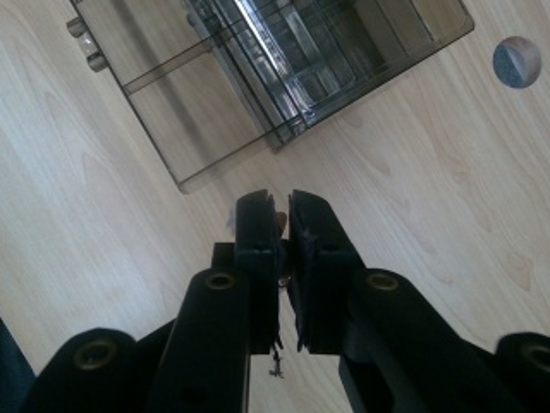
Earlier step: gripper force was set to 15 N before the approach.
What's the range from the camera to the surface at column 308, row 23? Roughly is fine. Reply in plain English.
Around 24 centimeters.

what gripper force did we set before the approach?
15 N

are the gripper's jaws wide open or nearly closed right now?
The jaws are nearly closed, with just a narrow gap between them.

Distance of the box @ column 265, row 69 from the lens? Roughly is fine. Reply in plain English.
It's roughly 23 centimeters from the lens.

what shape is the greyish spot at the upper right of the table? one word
round

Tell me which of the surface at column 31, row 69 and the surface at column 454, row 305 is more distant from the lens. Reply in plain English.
The surface at column 454, row 305 is farther.

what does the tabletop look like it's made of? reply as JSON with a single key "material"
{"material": "light wood or wood-look laminate"}

